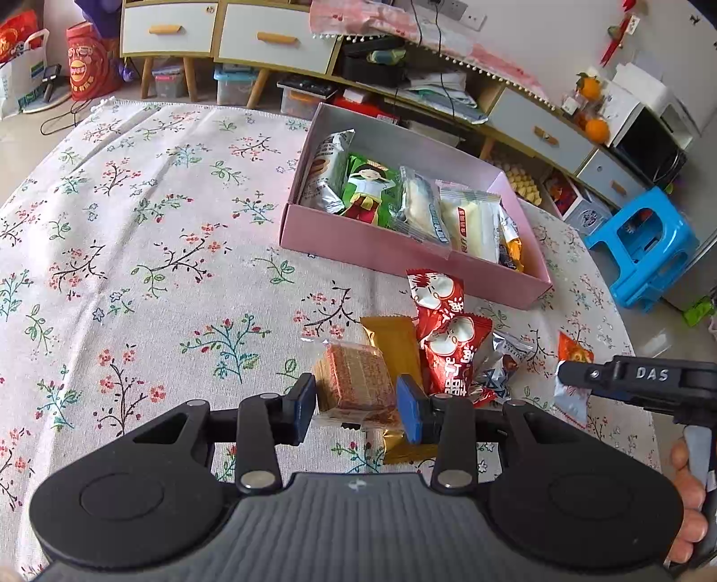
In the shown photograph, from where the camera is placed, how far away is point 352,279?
263 mm

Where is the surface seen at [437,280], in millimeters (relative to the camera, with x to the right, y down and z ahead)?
(63, -19, 251)

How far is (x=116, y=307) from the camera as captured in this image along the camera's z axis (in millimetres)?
187

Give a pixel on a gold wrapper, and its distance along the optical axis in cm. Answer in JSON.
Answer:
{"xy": [395, 347], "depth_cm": 22.7}

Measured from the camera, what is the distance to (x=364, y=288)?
0.261 metres

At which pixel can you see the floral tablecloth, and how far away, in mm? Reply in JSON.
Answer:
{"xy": [135, 251], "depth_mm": 215}

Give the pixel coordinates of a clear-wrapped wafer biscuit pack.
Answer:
[354, 384]

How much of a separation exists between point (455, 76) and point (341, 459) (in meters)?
1.167

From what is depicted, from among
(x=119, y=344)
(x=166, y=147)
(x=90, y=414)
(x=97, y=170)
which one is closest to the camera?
(x=90, y=414)

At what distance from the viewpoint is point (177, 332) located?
19.5cm

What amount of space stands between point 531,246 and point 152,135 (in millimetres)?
443

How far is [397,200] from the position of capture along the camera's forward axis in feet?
0.865

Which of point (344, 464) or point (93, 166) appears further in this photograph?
point (93, 166)

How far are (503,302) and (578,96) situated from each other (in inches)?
46.57

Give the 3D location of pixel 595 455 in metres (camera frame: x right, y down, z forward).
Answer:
(0.056, 0.036, 0.057)

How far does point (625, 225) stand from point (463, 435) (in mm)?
1609

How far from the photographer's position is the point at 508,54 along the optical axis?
3.080 ft

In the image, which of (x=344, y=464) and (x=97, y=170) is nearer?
(x=344, y=464)

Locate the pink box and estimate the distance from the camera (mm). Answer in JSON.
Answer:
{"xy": [372, 246], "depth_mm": 254}

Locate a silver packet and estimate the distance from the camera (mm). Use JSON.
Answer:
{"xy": [504, 365], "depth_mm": 243}

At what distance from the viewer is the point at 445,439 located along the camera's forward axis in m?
0.076

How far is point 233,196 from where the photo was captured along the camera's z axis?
0.900 feet
